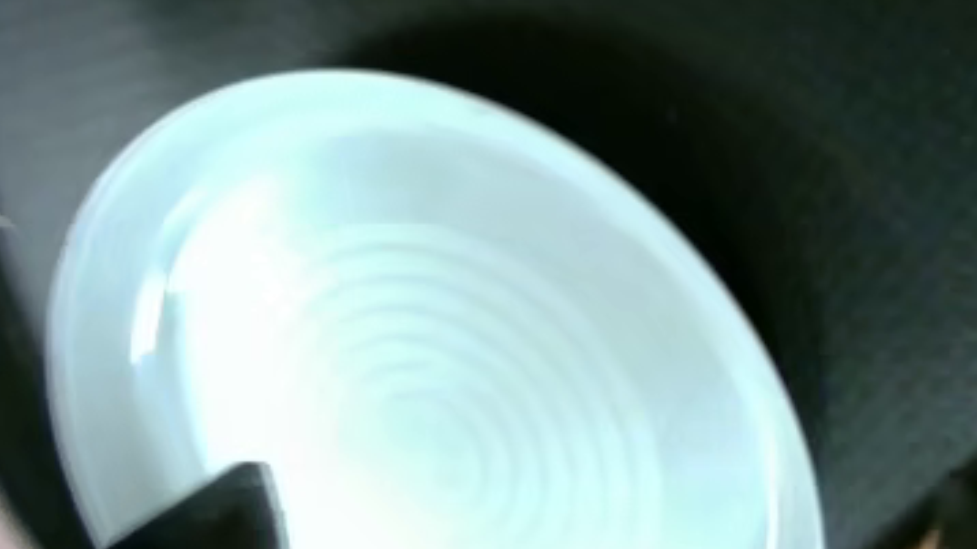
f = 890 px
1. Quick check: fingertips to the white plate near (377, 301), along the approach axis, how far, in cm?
~10.6 centimetres.
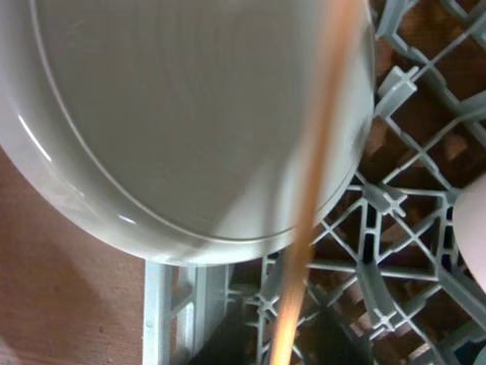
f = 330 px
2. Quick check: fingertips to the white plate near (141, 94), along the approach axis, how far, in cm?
~3.7 centimetres.
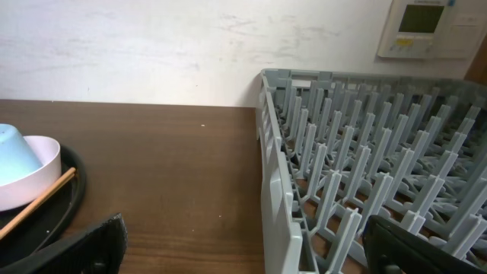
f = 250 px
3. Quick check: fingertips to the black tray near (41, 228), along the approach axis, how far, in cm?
~14.0 centimetres.
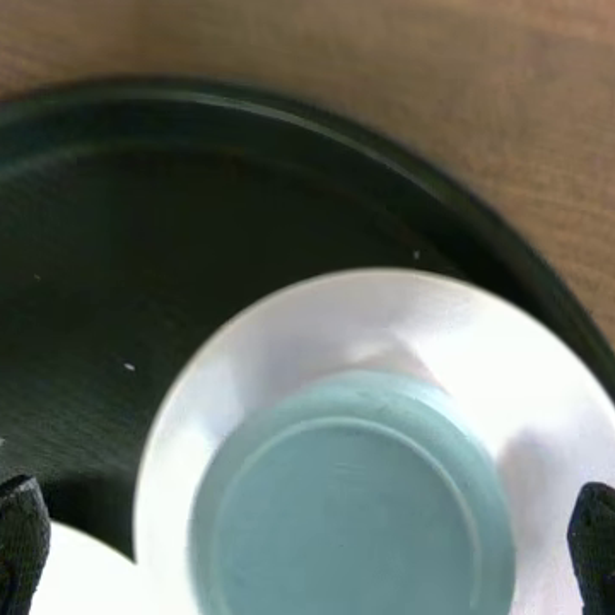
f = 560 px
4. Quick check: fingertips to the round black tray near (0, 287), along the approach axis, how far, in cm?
~12.6 centimetres.
